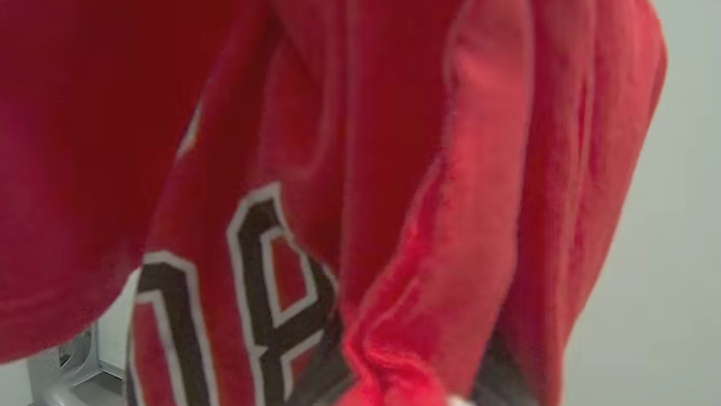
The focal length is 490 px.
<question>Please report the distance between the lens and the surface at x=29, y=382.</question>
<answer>~73.3 cm</answer>
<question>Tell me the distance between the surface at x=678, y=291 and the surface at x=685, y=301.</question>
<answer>~1.4 cm</answer>
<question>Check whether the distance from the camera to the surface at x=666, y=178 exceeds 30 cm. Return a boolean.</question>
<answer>true</answer>
